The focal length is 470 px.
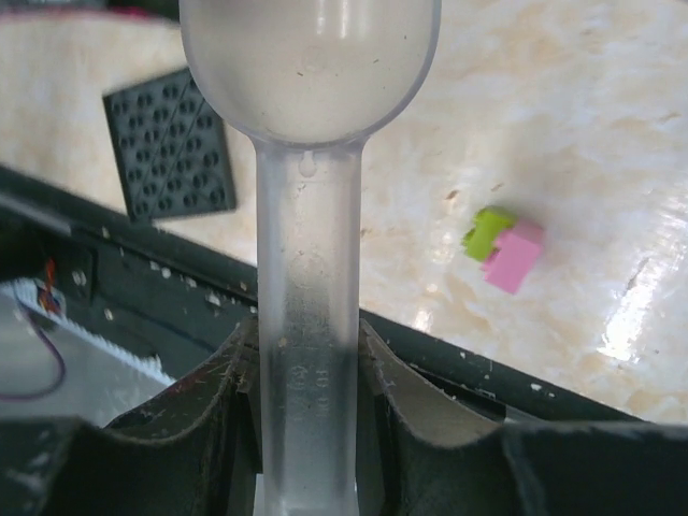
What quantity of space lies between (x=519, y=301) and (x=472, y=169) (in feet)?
0.322

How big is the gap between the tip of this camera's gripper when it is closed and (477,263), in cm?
21.8

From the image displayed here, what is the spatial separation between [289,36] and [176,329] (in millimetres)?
424

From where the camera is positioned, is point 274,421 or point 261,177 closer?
point 274,421

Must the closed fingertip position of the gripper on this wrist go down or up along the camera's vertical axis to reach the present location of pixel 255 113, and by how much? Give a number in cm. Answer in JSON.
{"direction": "up", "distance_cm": 5.3}

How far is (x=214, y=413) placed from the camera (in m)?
0.076

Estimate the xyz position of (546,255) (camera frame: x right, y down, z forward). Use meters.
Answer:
(0.135, -0.002, 0.317)

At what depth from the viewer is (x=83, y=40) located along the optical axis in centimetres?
44.3

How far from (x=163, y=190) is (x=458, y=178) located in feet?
0.888

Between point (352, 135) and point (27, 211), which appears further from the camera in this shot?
point (27, 211)

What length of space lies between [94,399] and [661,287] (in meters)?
0.582

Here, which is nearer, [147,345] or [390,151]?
[390,151]

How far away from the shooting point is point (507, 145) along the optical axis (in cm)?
31.3

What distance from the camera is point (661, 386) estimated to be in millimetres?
307

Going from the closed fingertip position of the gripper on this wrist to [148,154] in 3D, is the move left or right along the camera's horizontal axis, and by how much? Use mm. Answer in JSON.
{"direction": "left", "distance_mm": 173}

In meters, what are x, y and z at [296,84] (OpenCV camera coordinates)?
(-0.010, -0.037, 0.098)

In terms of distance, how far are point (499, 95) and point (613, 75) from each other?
6.4 centimetres

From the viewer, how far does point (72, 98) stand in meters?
0.465

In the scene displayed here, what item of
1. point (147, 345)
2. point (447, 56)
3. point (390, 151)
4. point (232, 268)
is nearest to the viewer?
point (447, 56)

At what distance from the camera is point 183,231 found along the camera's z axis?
44.1 centimetres

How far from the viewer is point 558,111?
0.297 metres

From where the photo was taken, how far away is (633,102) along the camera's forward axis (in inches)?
11.05

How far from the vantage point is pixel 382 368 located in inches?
3.98

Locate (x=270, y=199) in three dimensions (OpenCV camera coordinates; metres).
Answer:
(-0.017, -0.013, 0.107)

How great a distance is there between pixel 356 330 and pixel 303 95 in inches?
2.20

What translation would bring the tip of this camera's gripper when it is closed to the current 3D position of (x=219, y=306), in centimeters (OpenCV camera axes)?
(-10.9, 2.6, 29.5)

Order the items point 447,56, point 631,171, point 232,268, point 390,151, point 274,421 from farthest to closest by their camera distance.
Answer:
point 232,268 > point 390,151 > point 447,56 > point 631,171 > point 274,421
